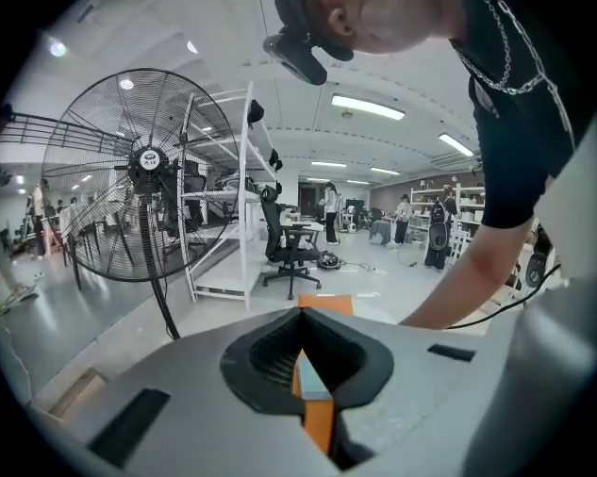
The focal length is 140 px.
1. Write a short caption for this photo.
Gripper's view of a busy workshop
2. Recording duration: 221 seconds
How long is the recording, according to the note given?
221 seconds
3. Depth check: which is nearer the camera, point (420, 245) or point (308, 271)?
Point (308, 271) is closer to the camera.
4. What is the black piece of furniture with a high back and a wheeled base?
An office chair
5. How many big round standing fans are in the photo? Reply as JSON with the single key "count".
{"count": 1}
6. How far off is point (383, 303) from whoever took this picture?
Its depth is about 1.35 m.
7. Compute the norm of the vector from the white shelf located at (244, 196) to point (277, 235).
It comes to 0.62 m.
